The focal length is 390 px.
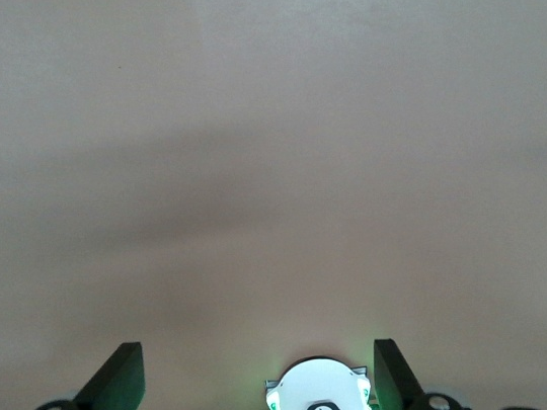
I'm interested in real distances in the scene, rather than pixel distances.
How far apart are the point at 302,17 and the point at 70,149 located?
36.0cm

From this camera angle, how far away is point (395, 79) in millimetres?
529

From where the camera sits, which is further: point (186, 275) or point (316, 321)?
point (316, 321)

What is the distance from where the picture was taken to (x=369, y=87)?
0.531 meters

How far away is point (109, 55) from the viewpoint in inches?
19.93

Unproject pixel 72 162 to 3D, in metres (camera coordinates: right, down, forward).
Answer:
(-0.281, -0.060, 0.553)

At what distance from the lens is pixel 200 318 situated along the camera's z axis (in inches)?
25.69

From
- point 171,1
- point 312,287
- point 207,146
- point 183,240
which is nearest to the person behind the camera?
point 171,1

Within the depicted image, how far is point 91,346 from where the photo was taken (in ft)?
2.177

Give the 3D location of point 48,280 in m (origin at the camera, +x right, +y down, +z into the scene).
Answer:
(-0.350, 0.118, 0.616)

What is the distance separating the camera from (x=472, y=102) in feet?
1.783

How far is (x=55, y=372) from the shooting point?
679mm

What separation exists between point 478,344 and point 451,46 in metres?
0.519

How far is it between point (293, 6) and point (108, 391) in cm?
48.8

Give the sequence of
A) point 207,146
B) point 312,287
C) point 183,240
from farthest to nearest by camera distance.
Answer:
point 312,287 > point 183,240 > point 207,146

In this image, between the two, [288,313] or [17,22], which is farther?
[288,313]

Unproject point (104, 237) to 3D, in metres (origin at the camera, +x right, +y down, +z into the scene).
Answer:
(-0.253, 0.049, 0.595)

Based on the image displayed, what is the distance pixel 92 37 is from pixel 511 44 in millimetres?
552

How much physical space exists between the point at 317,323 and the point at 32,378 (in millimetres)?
497

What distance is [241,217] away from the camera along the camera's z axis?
59.2cm

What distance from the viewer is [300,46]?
0.509 meters

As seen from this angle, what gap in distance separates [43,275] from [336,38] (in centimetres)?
55.7

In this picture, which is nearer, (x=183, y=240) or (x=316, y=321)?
(x=183, y=240)
